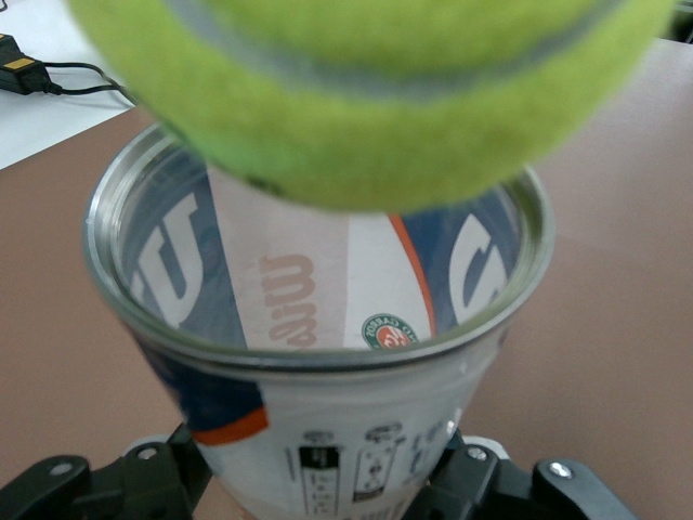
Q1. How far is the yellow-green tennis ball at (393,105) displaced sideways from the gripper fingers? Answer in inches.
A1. It comes to 0.7 in right.

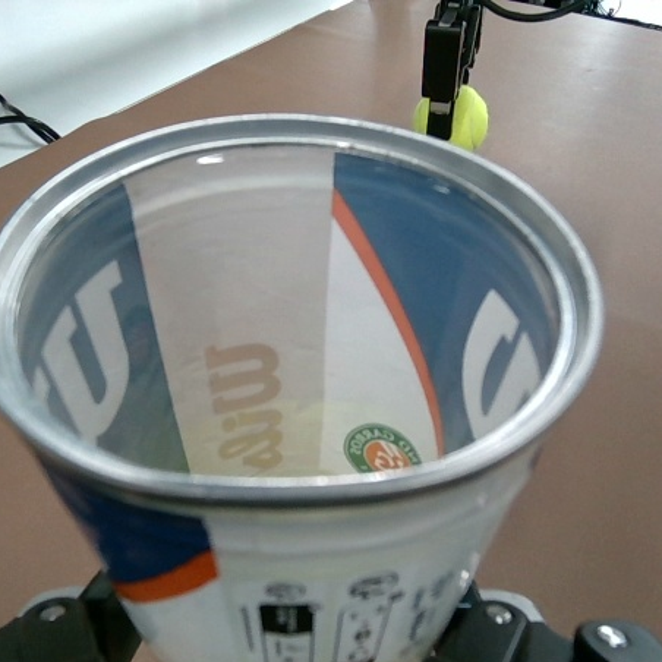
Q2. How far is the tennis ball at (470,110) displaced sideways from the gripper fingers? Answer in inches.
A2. It comes to 5.3 in right.

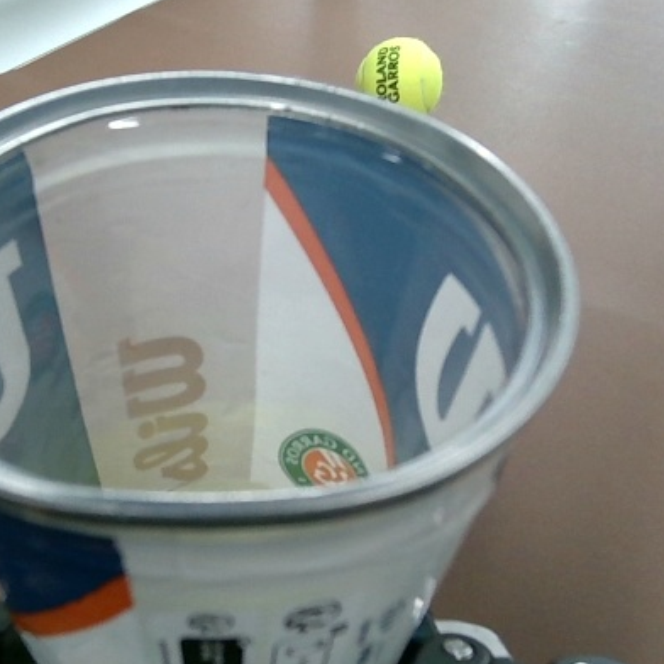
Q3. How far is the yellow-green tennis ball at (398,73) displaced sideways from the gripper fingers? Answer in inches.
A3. It comes to 4.5 in right.

